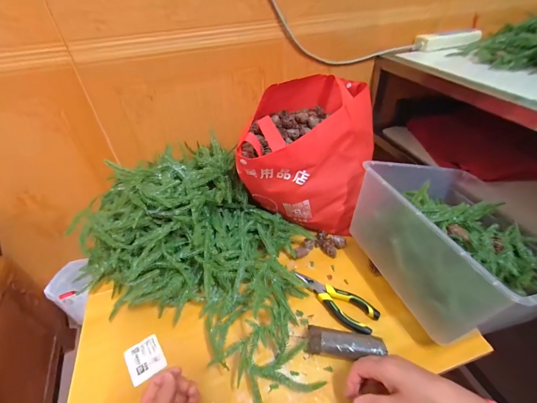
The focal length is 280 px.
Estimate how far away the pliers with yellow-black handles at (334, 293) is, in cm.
47.4
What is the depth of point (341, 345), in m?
0.399
